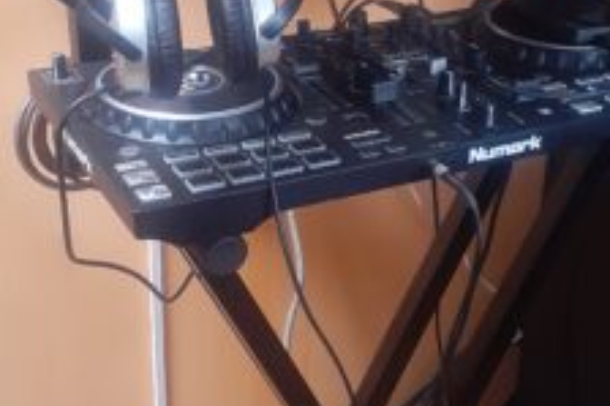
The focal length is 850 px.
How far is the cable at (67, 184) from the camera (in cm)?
61.0
